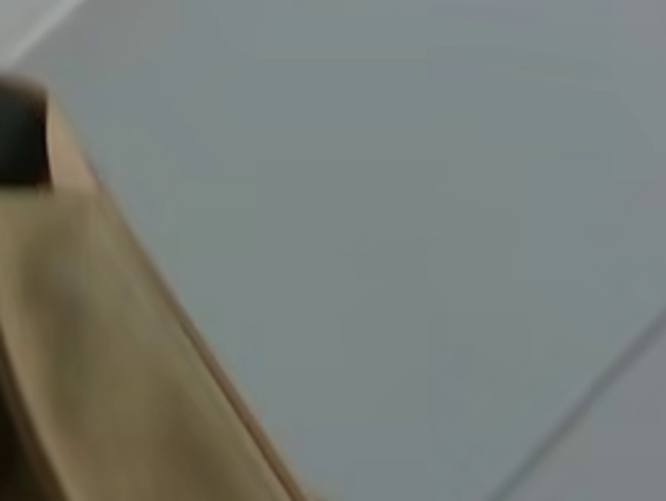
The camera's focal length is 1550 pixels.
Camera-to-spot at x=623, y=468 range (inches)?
23.7
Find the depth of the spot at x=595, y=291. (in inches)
25.5
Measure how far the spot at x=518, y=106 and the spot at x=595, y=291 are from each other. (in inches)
4.4
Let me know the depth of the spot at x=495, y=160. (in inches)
27.7
